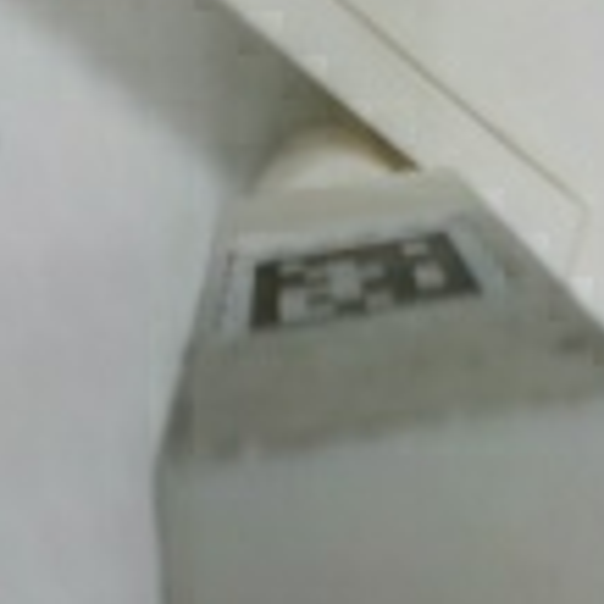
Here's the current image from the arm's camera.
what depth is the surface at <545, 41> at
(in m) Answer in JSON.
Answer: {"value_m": 0.120}
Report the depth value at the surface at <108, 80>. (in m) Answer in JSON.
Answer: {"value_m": 0.143}
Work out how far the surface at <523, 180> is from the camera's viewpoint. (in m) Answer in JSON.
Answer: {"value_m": 0.122}
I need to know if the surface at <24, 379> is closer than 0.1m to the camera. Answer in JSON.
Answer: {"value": false}
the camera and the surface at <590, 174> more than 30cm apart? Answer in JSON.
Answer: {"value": false}
